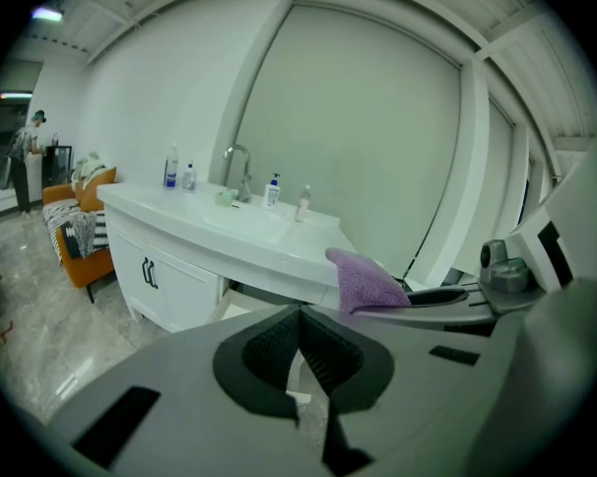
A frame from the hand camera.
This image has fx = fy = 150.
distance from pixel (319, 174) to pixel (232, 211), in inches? 21.9 in
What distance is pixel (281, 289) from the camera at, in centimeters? 36.9 cm
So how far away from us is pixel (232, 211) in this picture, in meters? 0.635 m
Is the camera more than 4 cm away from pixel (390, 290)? Yes
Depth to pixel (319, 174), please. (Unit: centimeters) 85.9 cm
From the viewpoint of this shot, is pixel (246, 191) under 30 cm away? No
